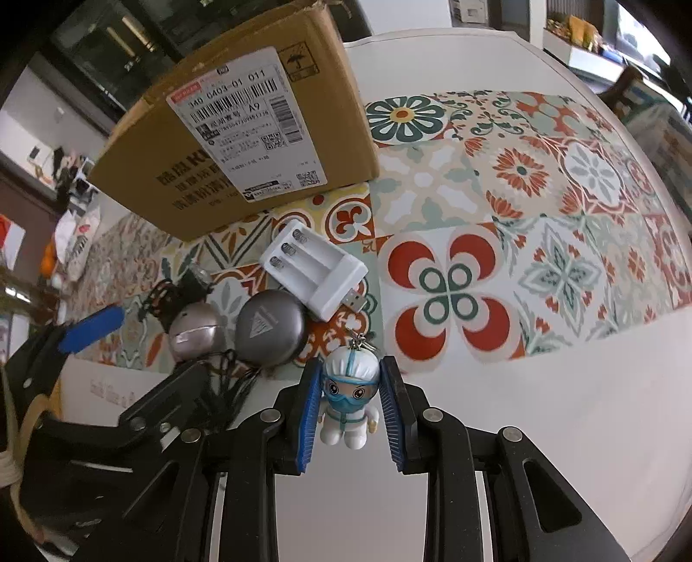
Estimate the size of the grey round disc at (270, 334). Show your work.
Actual span ≈ 5.2 cm
Endpoints: (269, 366), (272, 289)
Apparent span = sqrt((272 - 269)^2 + (366 - 289)^2) = 77 px
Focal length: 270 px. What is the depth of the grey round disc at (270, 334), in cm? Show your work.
Distance = focal length * actual span / apparent span = 270 * 5.2 / 77 = 18.2 cm
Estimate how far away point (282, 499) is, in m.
0.157
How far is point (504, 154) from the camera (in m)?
0.186
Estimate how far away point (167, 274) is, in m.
0.263
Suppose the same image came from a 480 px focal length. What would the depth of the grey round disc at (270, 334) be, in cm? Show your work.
Distance = focal length * actual span / apparent span = 480 * 5.2 / 77 = 32.4 cm
